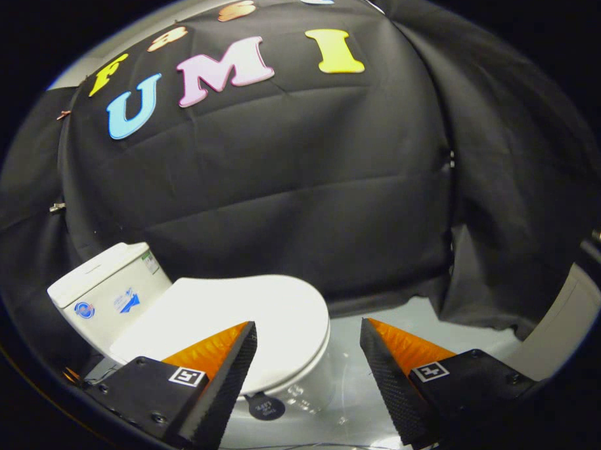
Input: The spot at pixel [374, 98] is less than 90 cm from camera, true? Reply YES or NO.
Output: YES
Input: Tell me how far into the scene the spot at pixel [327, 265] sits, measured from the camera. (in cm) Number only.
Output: 78.8
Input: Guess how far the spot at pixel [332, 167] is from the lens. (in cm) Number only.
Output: 67.0
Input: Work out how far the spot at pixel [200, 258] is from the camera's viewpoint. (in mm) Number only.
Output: 769
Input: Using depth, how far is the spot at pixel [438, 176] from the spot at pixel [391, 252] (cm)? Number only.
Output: 38.9
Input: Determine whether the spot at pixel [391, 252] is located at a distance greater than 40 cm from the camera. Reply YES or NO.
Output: YES
